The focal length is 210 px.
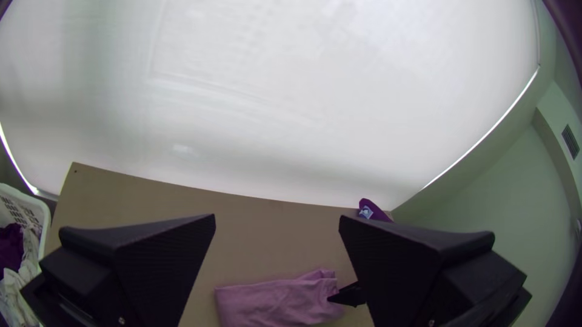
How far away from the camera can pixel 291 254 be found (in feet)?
1.71

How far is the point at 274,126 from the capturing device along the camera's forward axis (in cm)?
43.8

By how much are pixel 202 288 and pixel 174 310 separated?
382 mm

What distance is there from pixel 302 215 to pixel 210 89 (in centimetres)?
44.6

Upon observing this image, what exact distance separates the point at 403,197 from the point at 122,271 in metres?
1.23

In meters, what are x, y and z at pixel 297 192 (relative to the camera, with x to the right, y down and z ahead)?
(0.068, 0.083, 0.678)

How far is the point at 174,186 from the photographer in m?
0.48

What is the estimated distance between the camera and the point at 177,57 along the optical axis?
10.78 inches

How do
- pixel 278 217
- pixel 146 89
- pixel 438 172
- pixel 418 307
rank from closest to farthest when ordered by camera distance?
pixel 418 307
pixel 146 89
pixel 278 217
pixel 438 172

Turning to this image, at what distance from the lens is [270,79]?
1.129ft

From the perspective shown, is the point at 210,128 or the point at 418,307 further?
the point at 210,128

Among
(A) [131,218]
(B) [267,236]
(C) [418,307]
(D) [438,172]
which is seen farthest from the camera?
(D) [438,172]

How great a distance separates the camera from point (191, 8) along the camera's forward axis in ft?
0.71

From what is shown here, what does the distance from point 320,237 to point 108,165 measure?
63.8cm

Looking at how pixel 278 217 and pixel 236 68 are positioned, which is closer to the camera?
pixel 236 68

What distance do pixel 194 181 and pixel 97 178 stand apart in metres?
0.27

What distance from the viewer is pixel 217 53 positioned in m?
0.29

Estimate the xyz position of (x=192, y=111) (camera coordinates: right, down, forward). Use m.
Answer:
(-0.160, -0.106, 0.366)

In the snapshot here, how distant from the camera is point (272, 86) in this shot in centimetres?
35.8

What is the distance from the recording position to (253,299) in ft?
1.30

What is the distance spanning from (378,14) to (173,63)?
13.97 inches

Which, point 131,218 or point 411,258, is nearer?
point 411,258

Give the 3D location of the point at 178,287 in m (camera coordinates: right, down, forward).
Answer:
(-0.038, 0.047, 0.065)
